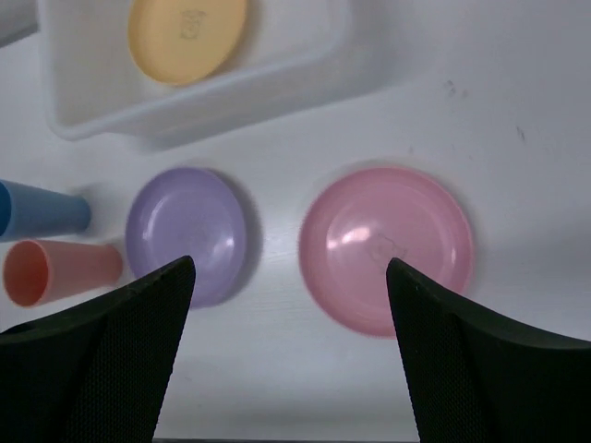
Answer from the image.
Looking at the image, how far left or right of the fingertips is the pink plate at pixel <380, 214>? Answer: Estimate: 9.8 cm right.
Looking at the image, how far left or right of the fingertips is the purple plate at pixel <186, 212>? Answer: Estimate: 16.6 cm left.
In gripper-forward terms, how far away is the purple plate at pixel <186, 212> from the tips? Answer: Around 26.1 cm to go.
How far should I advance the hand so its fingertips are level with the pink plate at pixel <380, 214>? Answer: Approx. 20.6 cm.
